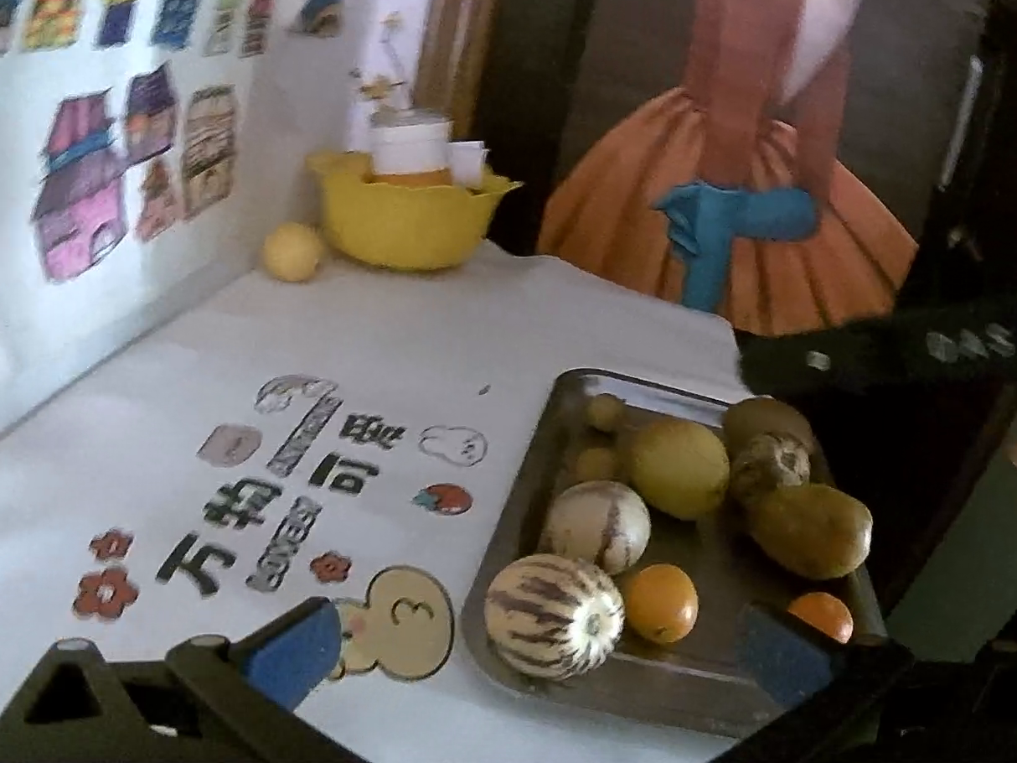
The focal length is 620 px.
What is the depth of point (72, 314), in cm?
29.4
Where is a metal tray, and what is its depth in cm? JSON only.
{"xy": [693, 683], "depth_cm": 25.0}
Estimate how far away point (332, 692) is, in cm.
21.4
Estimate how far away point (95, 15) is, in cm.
21.4
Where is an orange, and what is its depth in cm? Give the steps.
Position in the image: (660, 592)
Edges: (660, 564), (660, 643)
Size in pixels = 643 − 564 = 79 px
Real size ≈ 3.5 cm
Distance = focal length × real size / size in pixels = 620 × 3.5 / 79 = 27.5 cm
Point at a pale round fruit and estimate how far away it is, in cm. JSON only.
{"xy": [292, 251], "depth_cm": 50.9}
